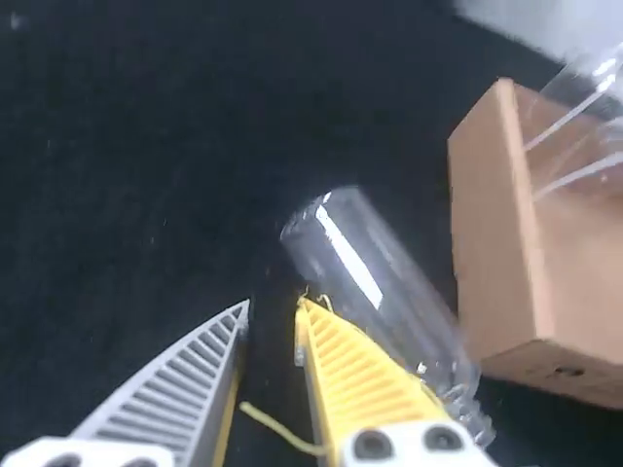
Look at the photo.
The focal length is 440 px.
Operator: Guess how far the uncapped bottle at (380, 282) is from the lens. Measure in cm.
Robot: 17.3
Operator: Where along the depth axis is the point at (25, 320), counting from the camera in cm?
Robot: 16.3
Operator: Estimate the camera's range to the point at (54, 367). Measure in cm.
Robot: 15.9
Operator: Work out how far the point at (513, 107) is from the camera's viewpoint. Measure in cm.
Robot: 23.3
